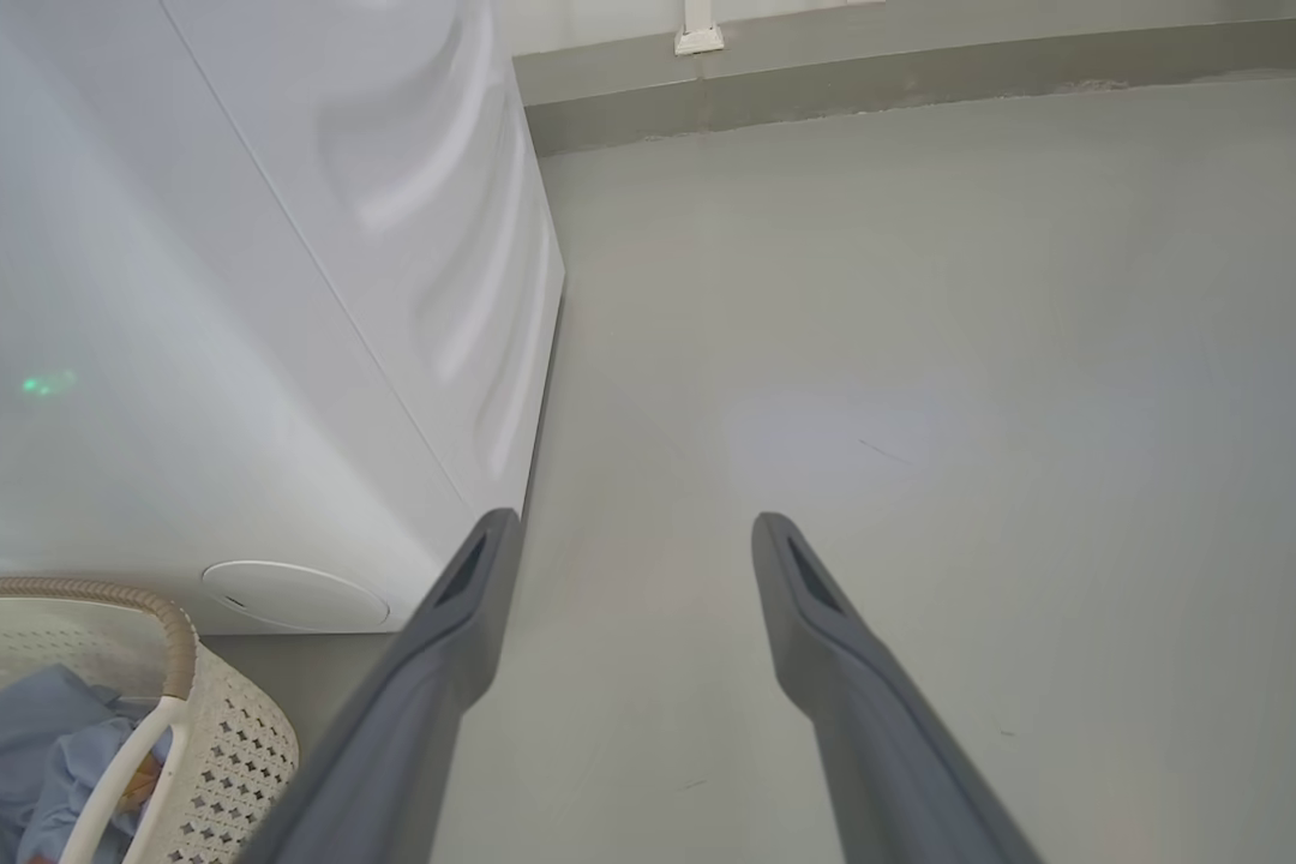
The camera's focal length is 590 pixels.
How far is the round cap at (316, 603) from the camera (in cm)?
33.0
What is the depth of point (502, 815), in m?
0.325
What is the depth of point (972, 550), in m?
0.375
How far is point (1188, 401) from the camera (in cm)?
41.4
